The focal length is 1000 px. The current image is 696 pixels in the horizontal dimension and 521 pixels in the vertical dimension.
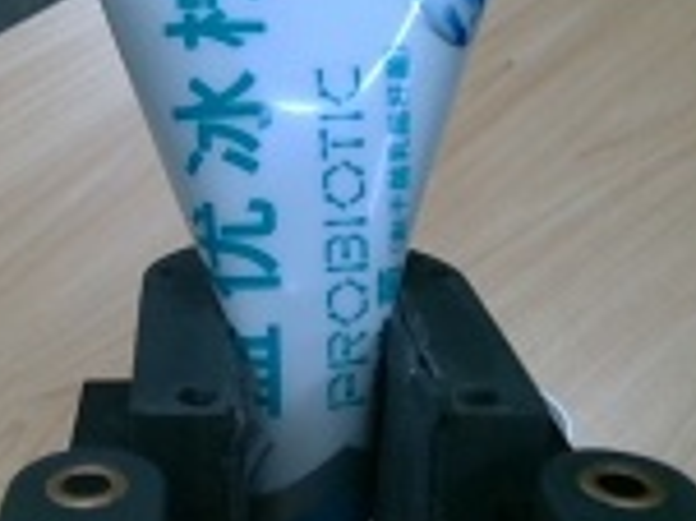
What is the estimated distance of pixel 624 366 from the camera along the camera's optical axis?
1.232ft

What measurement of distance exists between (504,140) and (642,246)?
0.237 feet

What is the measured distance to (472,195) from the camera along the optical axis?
0.419 metres

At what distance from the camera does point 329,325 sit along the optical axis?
8.8cm

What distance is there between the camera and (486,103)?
1.482 ft

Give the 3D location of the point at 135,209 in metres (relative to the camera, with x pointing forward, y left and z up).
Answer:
(0.408, 0.088, 0.021)

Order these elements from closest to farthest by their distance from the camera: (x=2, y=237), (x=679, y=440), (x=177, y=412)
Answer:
(x=177, y=412), (x=679, y=440), (x=2, y=237)

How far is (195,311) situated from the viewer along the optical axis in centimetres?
9.0

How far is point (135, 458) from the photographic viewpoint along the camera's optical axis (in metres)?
0.073

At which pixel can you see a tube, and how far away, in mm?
(301, 16), 77 mm

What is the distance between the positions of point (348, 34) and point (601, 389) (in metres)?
0.310

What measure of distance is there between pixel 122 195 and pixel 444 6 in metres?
0.348

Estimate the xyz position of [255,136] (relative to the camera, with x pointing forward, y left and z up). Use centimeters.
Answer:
(7.9, 0.7, 1.0)

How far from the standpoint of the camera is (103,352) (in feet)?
1.201

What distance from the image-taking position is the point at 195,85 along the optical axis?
78 millimetres

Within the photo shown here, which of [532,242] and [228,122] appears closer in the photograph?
[228,122]

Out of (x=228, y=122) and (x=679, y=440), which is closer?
(x=228, y=122)

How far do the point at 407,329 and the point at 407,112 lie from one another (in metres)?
0.020
